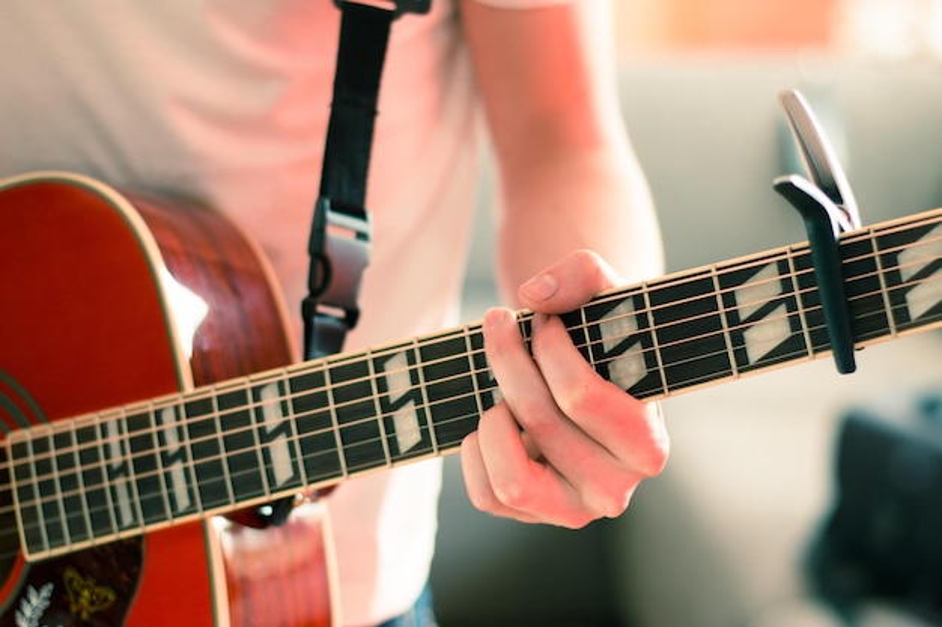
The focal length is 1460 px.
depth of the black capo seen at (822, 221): 56.7 cm
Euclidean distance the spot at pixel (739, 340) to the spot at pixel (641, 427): 5.4 cm
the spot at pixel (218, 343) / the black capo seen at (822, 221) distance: 30.5 cm
